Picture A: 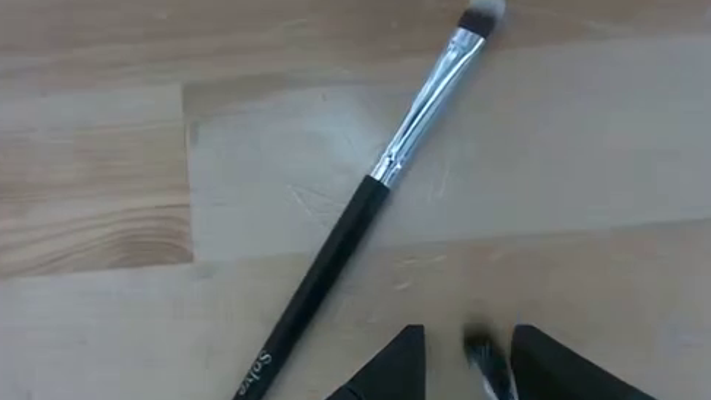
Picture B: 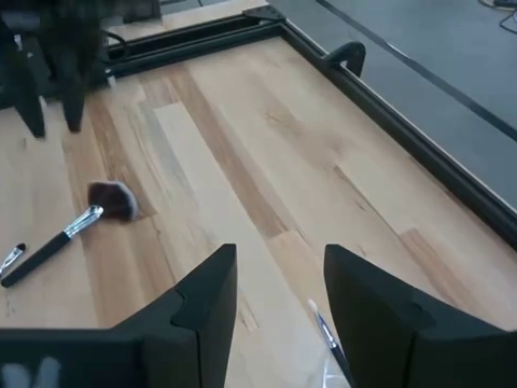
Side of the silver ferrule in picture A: right.
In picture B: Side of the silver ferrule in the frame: left.
